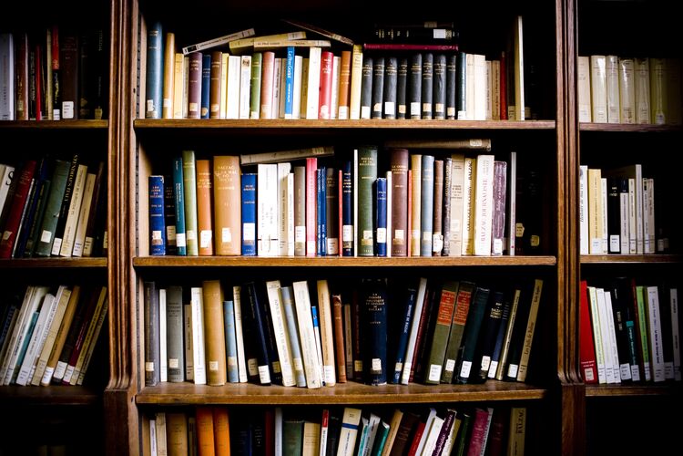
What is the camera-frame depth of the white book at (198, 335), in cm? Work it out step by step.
Edge pixels: (196, 287), (199, 384)
Actual size across the view ≈ 28.3 cm
Size in pixels = √((199 - 196)² + (384 - 287)²) = 97 px
Focal length ≈ 450 px
Depth = focal length × actual size / size in pixels = 450 × 28.3 / 97 = 131.3 cm
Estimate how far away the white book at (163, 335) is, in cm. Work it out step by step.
Edge pixels: (162, 288), (163, 382)
Actual size across the view ≈ 27.6 cm
Size in pixels = √((163 - 162)² + (382 - 288)²) = 94 px
Depth = focal length × actual size / size in pixels = 450 × 27.6 / 94 = 132.1 cm
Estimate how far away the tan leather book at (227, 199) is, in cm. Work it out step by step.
Edge pixels: (226, 155), (228, 255)
Actual size across the view ≈ 29.0 cm
Size in pixels = √((228 - 226)² + (255 - 155)²) = 100 px
Depth = focal length × actual size / size in pixels = 450 × 29.0 / 100 = 130.5 cm
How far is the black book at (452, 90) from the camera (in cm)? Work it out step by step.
Edge pixels: (451, 54), (451, 119)
Actual size across the view ≈ 19.0 cm
Size in pixels = 119 - 54 = 65 px
Depth = focal length × actual size / size in pixels = 450 × 19.0 / 65 = 131.5 cm
